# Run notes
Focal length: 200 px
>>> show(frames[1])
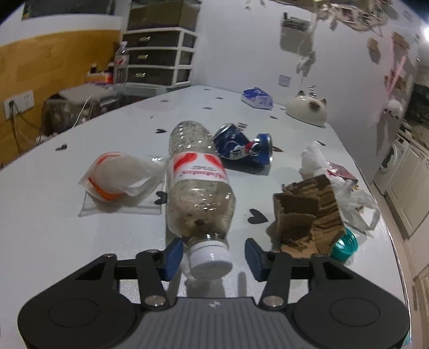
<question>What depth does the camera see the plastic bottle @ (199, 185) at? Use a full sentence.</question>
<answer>The depth of the plastic bottle @ (199, 185) is 170 millimetres.</answer>
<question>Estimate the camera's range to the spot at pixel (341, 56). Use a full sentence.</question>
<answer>In camera coordinates, the spot at pixel (341, 56) has a depth of 609 millimetres.</answer>
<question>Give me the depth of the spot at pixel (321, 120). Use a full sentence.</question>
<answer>The spot at pixel (321, 120) is at a depth of 676 millimetres.</answer>
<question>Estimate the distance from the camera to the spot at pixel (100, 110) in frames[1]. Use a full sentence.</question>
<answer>The spot at pixel (100, 110) in frames[1] appears at a camera distance of 648 millimetres.</answer>
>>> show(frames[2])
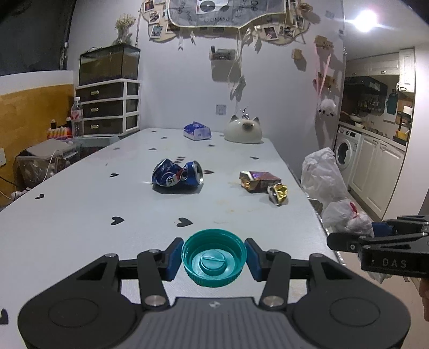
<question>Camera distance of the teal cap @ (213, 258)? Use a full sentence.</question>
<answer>The depth at the teal cap @ (213, 258) is 131 millimetres.</answer>
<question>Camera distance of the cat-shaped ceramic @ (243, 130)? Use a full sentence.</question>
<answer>The depth at the cat-shaped ceramic @ (243, 130) is 834 millimetres.</answer>
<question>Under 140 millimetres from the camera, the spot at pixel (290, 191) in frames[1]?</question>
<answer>No.</answer>
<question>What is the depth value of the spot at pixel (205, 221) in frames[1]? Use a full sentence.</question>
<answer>Along the camera's viewing axis, the spot at pixel (205, 221) in frames[1] is 154 millimetres out.</answer>
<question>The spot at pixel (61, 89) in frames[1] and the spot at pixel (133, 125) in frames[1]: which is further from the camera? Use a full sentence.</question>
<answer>Given the spot at pixel (61, 89) in frames[1] and the spot at pixel (133, 125) in frames[1], the farther one from the lens is the spot at pixel (61, 89) in frames[1].</answer>
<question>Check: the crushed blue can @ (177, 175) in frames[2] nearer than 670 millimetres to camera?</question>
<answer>Yes.</answer>
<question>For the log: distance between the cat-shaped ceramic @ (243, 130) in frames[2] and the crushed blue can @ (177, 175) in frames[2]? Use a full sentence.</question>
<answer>In the real scene, the cat-shaped ceramic @ (243, 130) in frames[2] and the crushed blue can @ (177, 175) in frames[2] are separated by 534 millimetres, point to point.</answer>
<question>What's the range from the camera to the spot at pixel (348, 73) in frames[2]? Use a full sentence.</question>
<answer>The range from the camera to the spot at pixel (348, 73) in frames[2] is 2150 millimetres.</answer>
